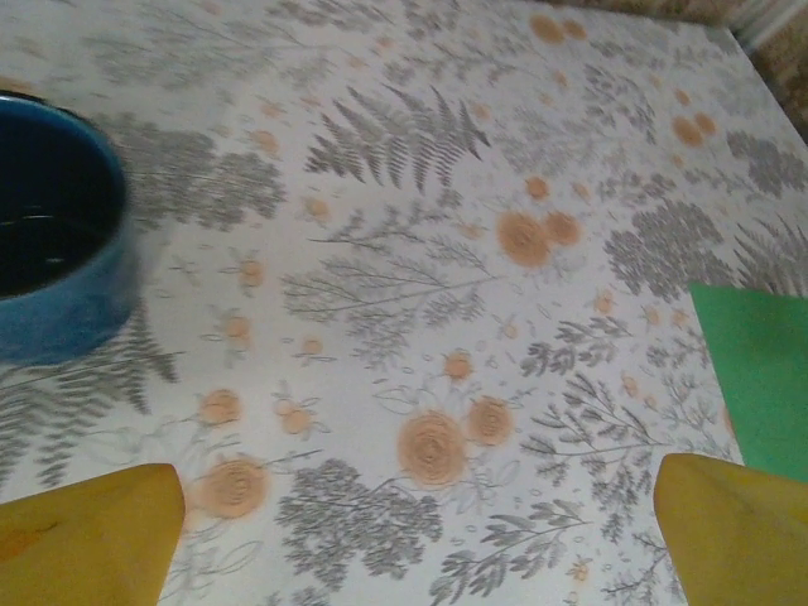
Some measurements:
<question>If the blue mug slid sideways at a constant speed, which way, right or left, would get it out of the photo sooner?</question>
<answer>left</answer>
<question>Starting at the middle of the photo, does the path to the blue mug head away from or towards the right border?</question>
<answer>away from</answer>
